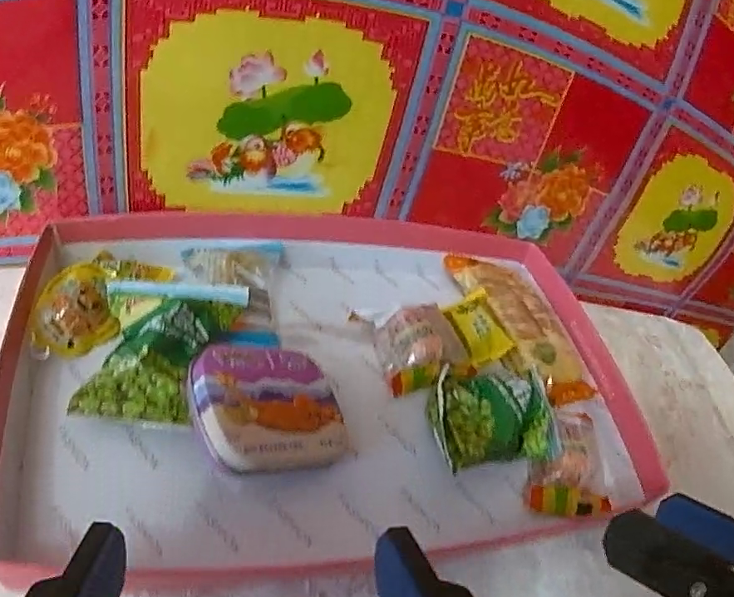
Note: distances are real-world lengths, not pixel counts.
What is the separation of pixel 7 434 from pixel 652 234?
1.301 ft

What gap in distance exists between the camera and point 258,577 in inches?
5.24

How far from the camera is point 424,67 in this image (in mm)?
224

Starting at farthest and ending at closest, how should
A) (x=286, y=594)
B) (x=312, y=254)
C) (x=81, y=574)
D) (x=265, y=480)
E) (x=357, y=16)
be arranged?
1. (x=312, y=254)
2. (x=357, y=16)
3. (x=265, y=480)
4. (x=286, y=594)
5. (x=81, y=574)

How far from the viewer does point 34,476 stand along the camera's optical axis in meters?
0.15

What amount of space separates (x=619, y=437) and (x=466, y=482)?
0.10 m

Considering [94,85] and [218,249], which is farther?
[218,249]

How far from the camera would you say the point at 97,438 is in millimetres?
169

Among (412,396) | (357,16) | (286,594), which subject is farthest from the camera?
(412,396)

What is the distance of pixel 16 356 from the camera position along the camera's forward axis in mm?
162

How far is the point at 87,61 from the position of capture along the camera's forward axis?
0.585 ft

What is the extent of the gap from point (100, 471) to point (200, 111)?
16.0 centimetres

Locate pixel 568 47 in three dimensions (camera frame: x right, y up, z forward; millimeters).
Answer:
(110, 132, 227)

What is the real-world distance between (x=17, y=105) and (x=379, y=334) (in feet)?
0.66

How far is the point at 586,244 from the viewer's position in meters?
0.33

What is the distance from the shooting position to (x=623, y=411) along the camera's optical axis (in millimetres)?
238

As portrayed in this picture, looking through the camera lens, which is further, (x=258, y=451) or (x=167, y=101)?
(x=167, y=101)

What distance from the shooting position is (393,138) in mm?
247

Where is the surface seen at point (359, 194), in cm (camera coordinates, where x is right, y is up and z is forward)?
(-0.2, 5.5, 26.6)

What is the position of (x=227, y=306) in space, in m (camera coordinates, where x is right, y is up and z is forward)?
(-0.056, -0.003, 0.200)

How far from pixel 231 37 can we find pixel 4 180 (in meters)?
0.13

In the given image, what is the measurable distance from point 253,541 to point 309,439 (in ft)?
0.14
